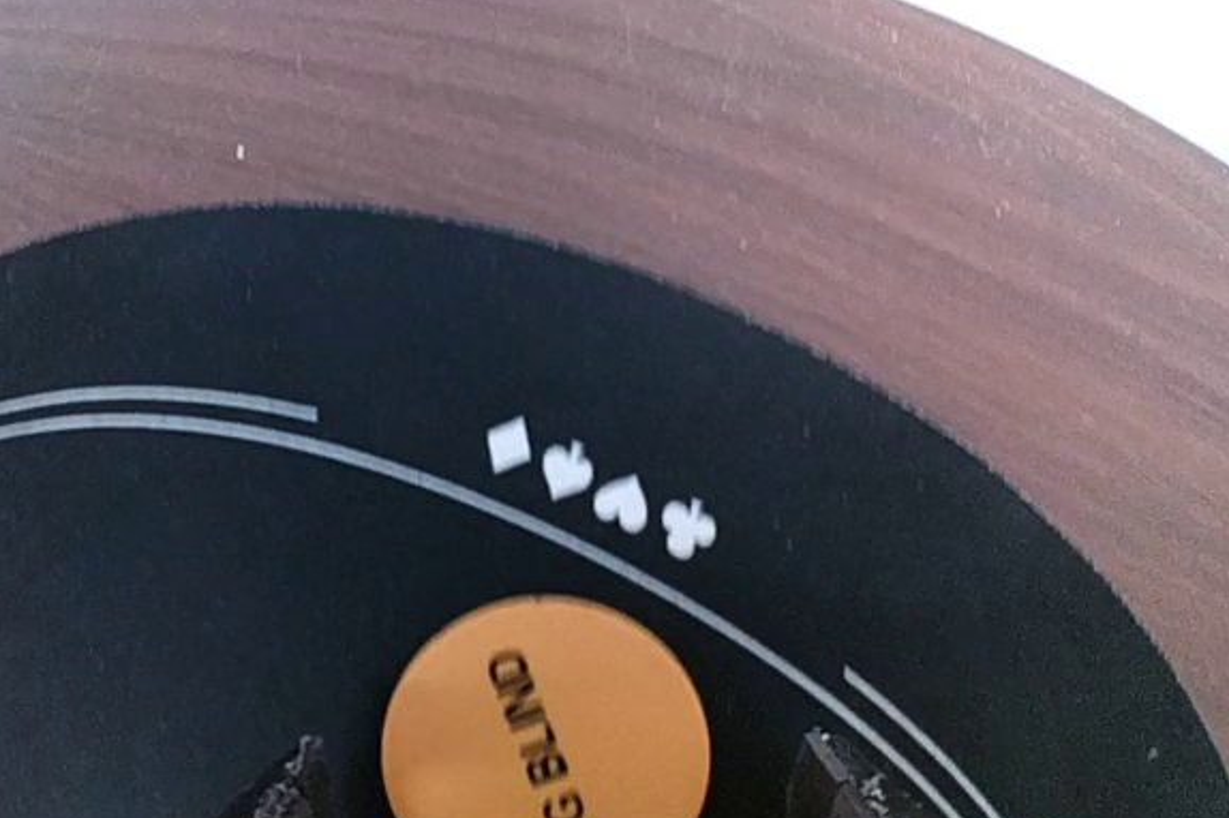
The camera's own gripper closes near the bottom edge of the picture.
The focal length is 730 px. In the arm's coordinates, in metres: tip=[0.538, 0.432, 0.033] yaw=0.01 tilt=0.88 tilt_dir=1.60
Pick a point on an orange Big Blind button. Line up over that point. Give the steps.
Orange Big Blind button: pixel (549, 761)
Going straight down, the gripper lands at: (568, 784)
Gap right in the image ~ -0.003 m
Gap up in the image ~ 0.003 m
Image right, in the arm's axes = (cos(yaw), sin(yaw)) = (cos(0.01), sin(0.01)) = (1.000, 0.010)
Image up, in the arm's axes = (-sin(yaw), cos(yaw)) = (-0.010, 1.000)
Move = gap right * image right + gap up * image up = -0.003 * (1.000, 0.010) + 0.003 * (-0.010, 1.000) = (-0.003, 0.003) m
Target = tip + move = (0.538, 0.432) + (-0.003, 0.003) = (0.535, 0.435) m
Length of the move = sqrt((-0.003)**2 + 0.003**2) = 0.004 m
Lined up to begin with (within 0.02 m)? 0.004 < 0.02, so yes
